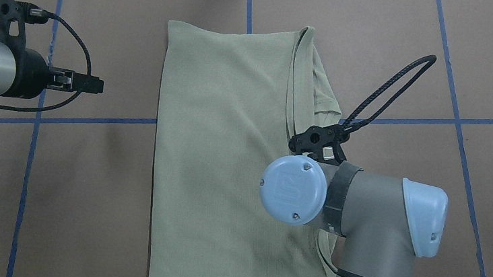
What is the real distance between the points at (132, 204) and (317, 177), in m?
0.449
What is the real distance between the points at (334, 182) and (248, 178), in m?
0.360
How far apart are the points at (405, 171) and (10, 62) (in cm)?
66.3
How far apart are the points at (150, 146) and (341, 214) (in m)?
0.489
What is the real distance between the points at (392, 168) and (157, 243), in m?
0.442
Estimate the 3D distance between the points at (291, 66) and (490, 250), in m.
0.498
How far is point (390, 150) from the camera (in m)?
0.884
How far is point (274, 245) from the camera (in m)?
0.804
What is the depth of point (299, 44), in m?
0.935
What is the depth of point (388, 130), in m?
0.895
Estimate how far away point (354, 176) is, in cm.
51.1
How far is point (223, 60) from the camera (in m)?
0.930
